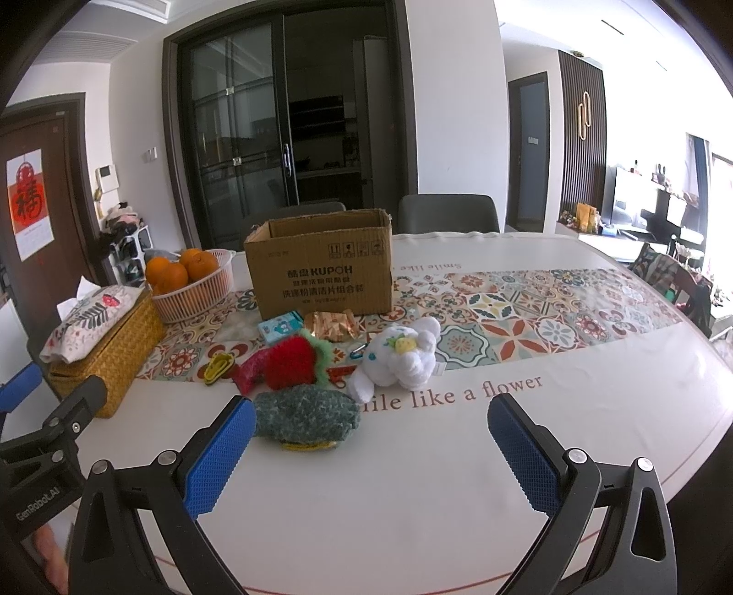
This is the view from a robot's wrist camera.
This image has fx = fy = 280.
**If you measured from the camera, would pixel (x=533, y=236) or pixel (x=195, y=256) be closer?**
pixel (x=195, y=256)

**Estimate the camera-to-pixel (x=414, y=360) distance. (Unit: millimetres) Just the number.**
299

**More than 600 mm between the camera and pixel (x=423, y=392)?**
No

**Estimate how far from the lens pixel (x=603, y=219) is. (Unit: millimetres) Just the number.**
2186

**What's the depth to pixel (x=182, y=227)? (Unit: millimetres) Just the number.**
1550

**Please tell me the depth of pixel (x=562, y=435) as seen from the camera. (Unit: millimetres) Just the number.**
252

